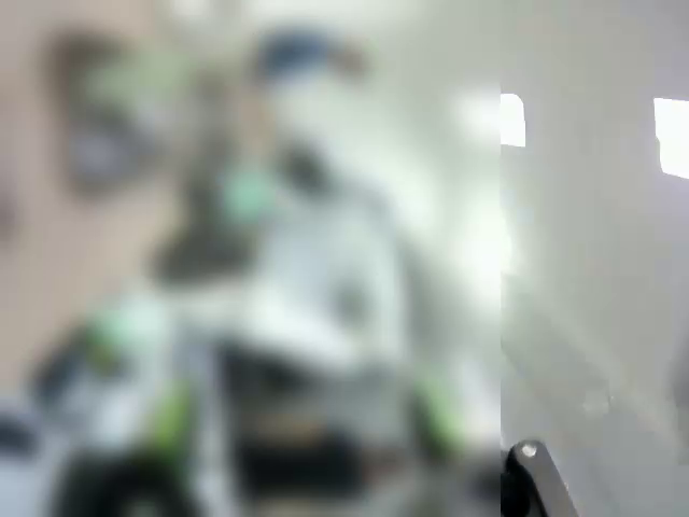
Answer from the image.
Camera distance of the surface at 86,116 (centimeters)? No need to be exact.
52 centimeters
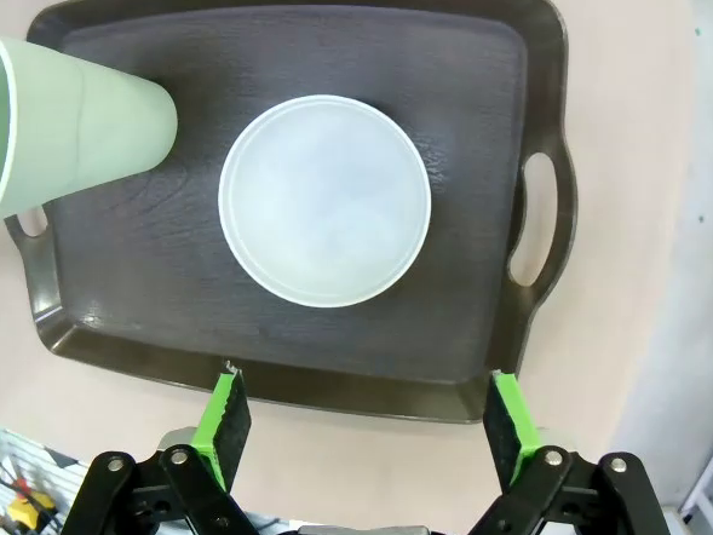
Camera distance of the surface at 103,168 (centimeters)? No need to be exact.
20 centimeters
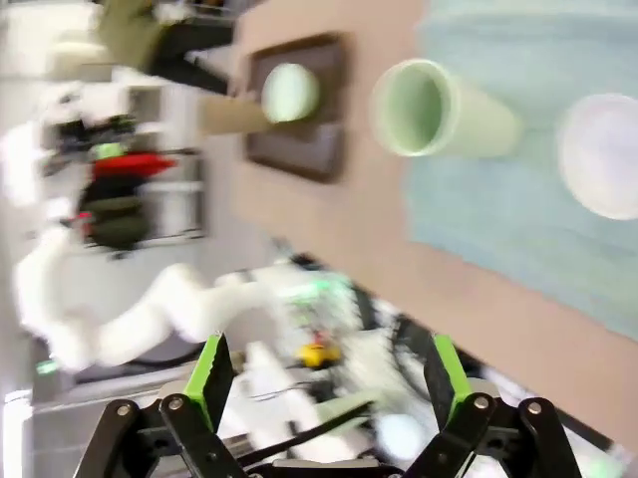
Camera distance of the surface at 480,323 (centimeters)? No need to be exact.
45 centimeters
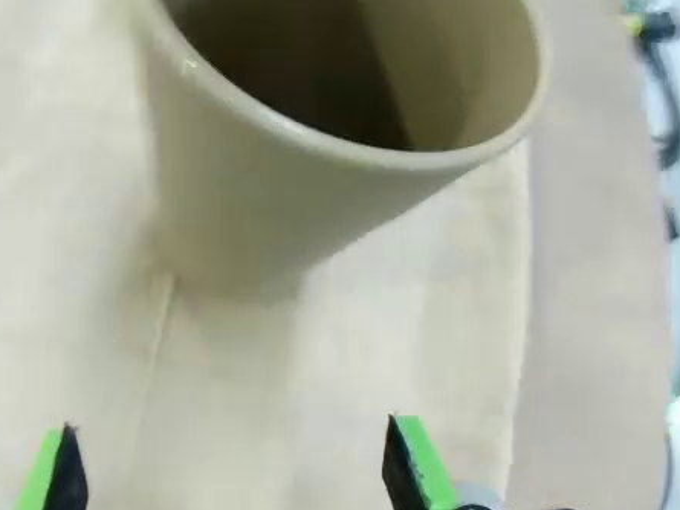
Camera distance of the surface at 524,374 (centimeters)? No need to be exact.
28 centimeters
